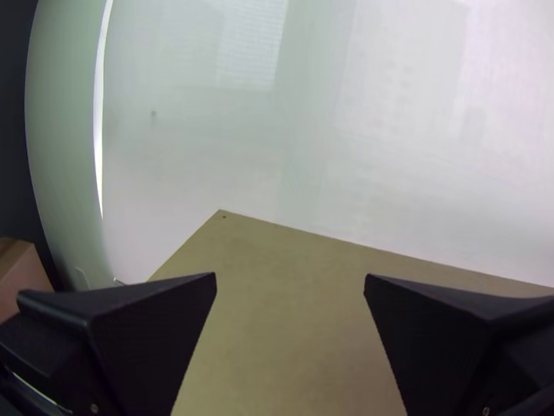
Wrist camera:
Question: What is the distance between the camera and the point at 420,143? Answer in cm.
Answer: 42.4

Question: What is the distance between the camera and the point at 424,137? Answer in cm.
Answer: 41.8

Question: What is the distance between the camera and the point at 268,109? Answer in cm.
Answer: 46.6

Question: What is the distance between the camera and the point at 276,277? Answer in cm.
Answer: 38.9

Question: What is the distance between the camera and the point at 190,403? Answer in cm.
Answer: 19.4

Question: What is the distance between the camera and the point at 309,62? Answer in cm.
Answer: 41.6

